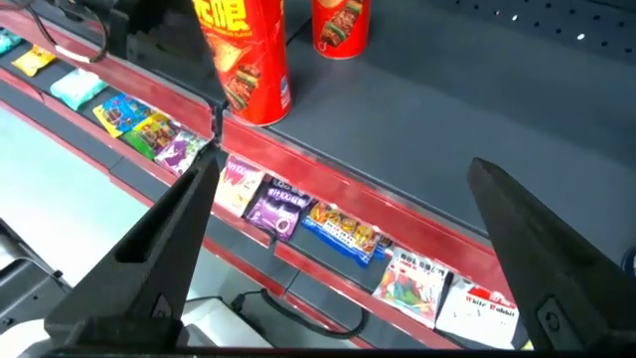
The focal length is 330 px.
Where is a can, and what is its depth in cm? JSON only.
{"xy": [241, 23], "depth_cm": 23.4}
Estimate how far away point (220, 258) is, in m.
1.117
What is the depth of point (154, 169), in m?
0.837
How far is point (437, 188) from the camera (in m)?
0.297
